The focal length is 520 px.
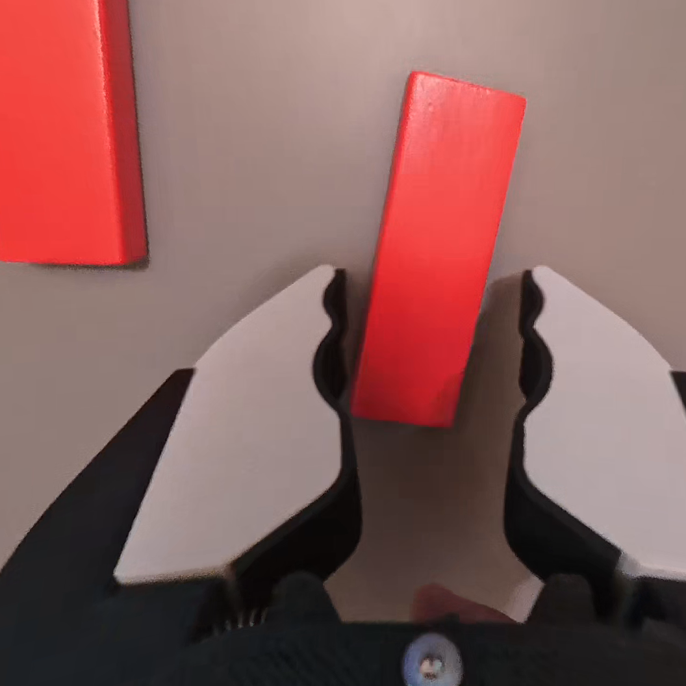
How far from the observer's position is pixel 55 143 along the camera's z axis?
0.128 meters

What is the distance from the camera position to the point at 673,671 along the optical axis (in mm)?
47

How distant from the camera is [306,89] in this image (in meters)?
0.135

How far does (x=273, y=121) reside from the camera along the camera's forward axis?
0.138 metres

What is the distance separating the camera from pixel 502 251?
5.72 inches

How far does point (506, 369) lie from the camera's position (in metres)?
0.157

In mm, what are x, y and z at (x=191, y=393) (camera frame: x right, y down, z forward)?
(-24, 8, 94)

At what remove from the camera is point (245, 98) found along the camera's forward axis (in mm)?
136

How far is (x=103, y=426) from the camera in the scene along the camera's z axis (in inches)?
6.57

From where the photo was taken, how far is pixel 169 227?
148 millimetres

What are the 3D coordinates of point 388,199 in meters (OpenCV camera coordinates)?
(0.013, -0.037, 0.131)
